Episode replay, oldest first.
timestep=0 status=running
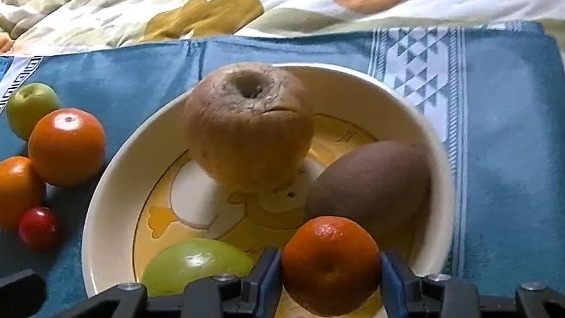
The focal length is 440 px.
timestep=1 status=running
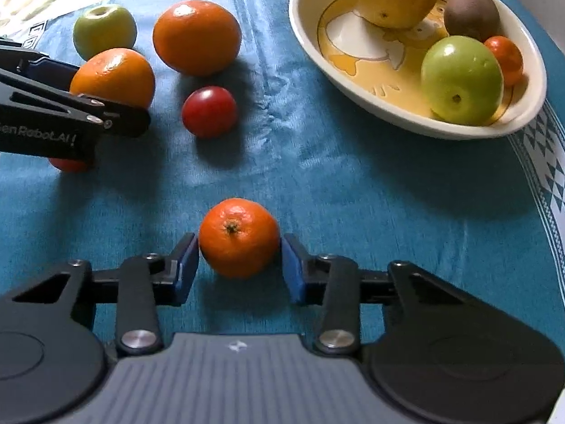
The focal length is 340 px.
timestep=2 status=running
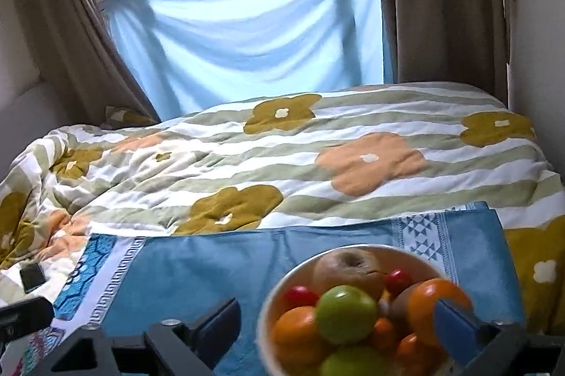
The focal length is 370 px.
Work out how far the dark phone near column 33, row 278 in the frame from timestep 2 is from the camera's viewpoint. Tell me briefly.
786 mm, roughly.
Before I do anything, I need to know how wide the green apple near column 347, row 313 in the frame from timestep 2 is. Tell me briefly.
52 mm or so.
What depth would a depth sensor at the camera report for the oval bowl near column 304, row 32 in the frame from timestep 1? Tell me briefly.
Somewhere near 197 mm.
